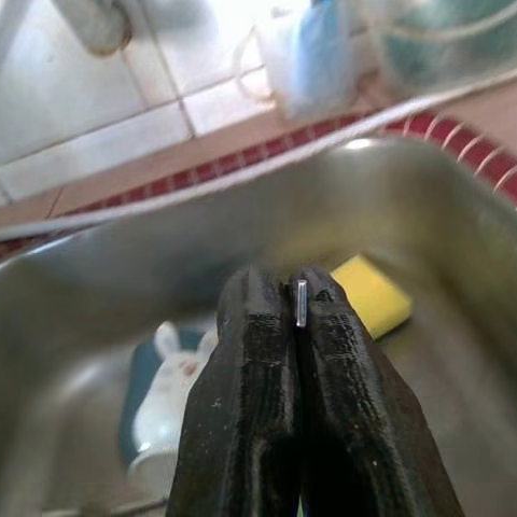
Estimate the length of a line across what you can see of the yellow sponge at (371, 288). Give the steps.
True size ≈ 7.1 cm
Edge pixels: (351, 257), (396, 327)
Size in the image = sqrt((396 - 351)^2 + (327 - 257)^2) = 83 px
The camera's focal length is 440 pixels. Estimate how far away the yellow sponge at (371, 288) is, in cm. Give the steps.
Depth = focal length * true size / size in the image = 440 * 7.1 / 83 = 37.6 cm
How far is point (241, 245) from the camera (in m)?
0.365
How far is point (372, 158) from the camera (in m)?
0.317
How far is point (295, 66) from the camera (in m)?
0.313
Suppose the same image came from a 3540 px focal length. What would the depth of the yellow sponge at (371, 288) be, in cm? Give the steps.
Depth = focal length * true size / size in the image = 3540 * 7.1 / 83 = 302.8 cm
